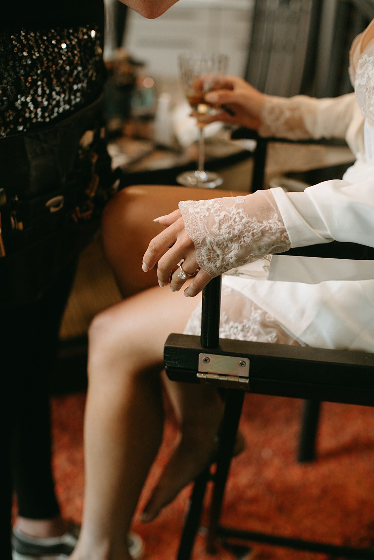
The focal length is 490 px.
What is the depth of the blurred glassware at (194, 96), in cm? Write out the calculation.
Endpoints: (202, 54), (199, 187)
True span ≈ 27.2 cm
Span in the image = √((202 − 199)² + (187 − 54)²) = 133 px
Depth = focal length × true span / span in the image = 490 × 27.2 / 133 = 100.2 cm
